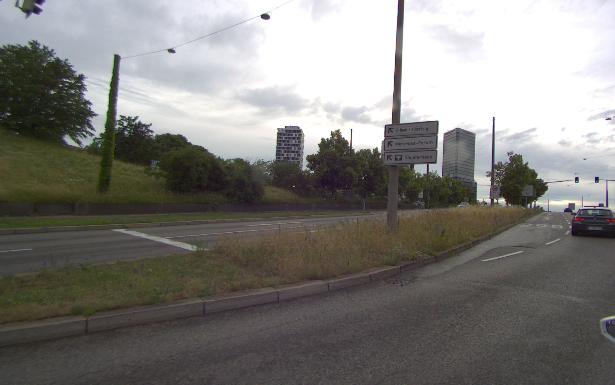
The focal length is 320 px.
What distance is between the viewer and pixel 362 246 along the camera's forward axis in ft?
25.8

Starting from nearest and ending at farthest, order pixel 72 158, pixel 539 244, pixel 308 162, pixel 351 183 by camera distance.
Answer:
1. pixel 539 244
2. pixel 72 158
3. pixel 308 162
4. pixel 351 183

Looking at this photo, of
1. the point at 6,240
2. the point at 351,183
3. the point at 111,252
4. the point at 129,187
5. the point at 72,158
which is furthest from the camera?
the point at 351,183

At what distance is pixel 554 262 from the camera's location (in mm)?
8118

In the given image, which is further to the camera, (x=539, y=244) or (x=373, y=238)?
(x=539, y=244)

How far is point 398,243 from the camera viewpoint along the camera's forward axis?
8.46 metres

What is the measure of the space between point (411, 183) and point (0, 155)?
2503 inches

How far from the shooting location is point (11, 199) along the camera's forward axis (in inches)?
738

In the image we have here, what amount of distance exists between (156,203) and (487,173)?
42.5 metres

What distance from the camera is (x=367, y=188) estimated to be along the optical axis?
5582 cm

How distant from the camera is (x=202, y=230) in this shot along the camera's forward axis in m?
13.1

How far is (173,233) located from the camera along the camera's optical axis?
12.1 meters

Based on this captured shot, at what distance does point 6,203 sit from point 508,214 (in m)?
33.2

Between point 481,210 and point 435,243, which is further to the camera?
point 481,210

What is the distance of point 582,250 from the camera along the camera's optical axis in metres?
9.95

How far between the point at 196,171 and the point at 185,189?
1917mm

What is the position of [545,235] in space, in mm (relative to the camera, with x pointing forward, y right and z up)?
(14366, 10726, -1769)

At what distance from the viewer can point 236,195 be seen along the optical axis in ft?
103

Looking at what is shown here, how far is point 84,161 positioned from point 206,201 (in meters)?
11.6

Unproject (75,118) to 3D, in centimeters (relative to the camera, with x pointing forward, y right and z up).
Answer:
(3220, -2396, 745)

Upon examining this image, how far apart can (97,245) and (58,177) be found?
19.6 meters

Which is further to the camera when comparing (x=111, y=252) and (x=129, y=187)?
(x=129, y=187)

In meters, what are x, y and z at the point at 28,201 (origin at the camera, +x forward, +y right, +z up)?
(19.10, -17.00, -0.35)
